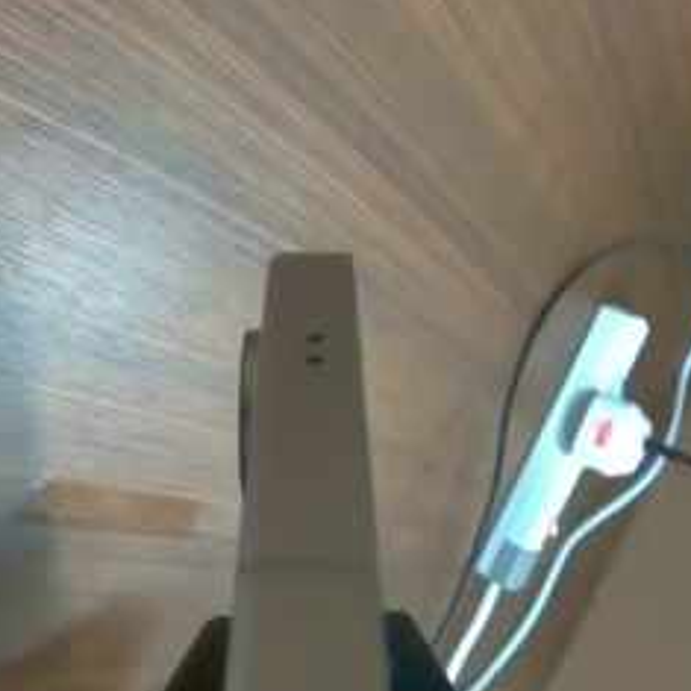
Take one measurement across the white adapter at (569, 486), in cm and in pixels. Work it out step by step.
Real span ≈ 19.8 cm
Edge pixels: (521, 586), (646, 330)
Span in the image = √((646 − 521)² + (586 − 330)²) = 285 px
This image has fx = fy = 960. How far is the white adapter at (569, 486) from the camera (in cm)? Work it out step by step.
Distance = focal length × real span / span in the image = 960 × 19.8 / 285 = 66.7 cm
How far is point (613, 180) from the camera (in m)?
0.569
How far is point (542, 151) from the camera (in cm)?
47.3
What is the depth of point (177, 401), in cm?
32.3
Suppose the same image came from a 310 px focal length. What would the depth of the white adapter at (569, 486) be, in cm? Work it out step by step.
Distance = focal length × real span / span in the image = 310 × 19.8 / 285 = 21.5 cm
